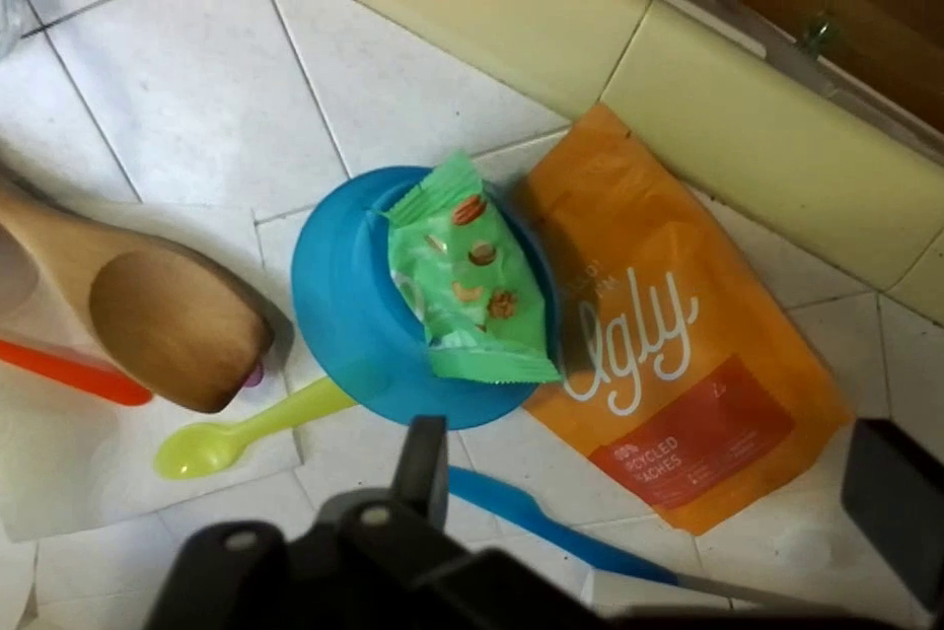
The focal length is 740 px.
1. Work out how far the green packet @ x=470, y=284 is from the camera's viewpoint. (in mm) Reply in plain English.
Maybe 297 mm.
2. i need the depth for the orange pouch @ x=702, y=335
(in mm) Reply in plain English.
328 mm from the camera.
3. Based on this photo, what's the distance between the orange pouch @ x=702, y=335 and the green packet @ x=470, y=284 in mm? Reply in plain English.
Roughly 107 mm.
